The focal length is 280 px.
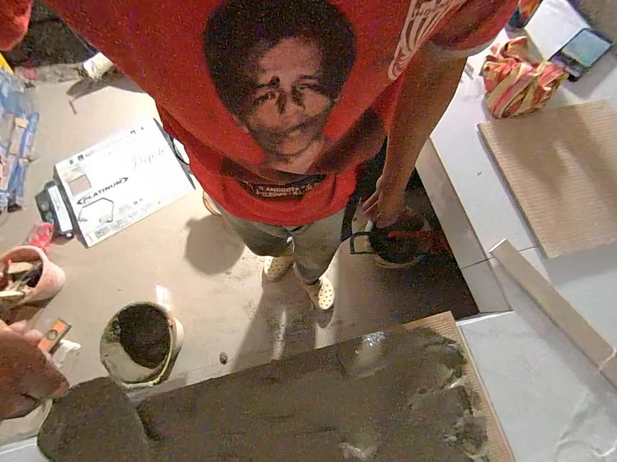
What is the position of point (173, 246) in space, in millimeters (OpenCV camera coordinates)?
(-674, 75, 1382)

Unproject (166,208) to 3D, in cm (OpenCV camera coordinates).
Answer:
(-74.1, -11.9, 144.3)

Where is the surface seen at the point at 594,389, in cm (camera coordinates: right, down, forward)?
(43.0, 23.8, 41.5)

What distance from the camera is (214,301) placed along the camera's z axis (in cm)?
131.3

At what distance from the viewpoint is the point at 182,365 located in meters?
1.198

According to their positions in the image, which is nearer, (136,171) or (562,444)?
(562,444)

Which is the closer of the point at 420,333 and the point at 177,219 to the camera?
the point at 420,333

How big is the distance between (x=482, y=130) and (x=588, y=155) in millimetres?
228

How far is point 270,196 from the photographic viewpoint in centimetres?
43.5

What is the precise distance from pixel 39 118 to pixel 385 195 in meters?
2.208

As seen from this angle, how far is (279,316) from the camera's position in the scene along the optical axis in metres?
1.271

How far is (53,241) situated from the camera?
4.553 ft

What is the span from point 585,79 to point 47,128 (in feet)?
8.064

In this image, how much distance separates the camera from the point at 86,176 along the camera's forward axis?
5.003 feet

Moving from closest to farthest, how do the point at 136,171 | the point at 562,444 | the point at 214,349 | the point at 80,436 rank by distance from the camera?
the point at 80,436 < the point at 562,444 < the point at 214,349 < the point at 136,171

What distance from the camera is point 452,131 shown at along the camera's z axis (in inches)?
23.64

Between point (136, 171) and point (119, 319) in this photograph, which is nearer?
point (119, 319)

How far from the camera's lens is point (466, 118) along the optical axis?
23.56 inches

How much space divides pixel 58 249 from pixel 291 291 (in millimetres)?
1174

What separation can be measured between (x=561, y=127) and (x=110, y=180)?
1868 millimetres

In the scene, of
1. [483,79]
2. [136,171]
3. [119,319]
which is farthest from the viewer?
[136,171]

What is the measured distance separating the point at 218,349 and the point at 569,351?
118.6 centimetres

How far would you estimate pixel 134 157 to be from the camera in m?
1.558
